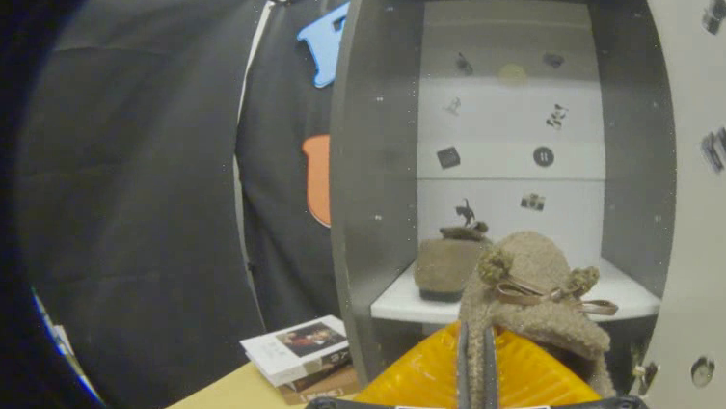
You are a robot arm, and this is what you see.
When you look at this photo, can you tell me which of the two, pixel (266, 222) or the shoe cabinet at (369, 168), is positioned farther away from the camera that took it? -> Pixel (266, 222) is farther.
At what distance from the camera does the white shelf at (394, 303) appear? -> About 36.8 cm from the camera.
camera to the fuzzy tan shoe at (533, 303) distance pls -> Around 13.4 cm.
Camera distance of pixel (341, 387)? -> That's 59.3 cm.
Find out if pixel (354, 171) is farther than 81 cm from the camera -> no
